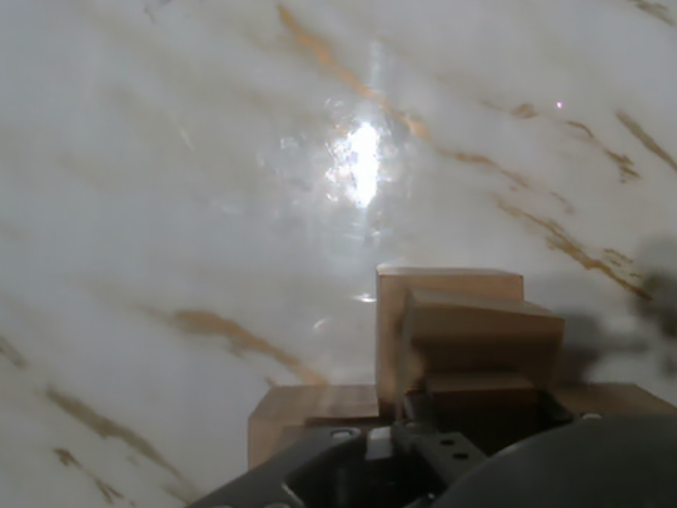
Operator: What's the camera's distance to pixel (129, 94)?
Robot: 33 cm
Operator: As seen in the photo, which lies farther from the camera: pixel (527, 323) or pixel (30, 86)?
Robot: pixel (30, 86)
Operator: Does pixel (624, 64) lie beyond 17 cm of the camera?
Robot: yes
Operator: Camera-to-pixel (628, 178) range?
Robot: 32 cm
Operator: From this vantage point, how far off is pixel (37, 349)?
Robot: 34 cm
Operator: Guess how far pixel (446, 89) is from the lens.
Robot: 33 cm
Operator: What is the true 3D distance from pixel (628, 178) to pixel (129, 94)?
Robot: 25 cm
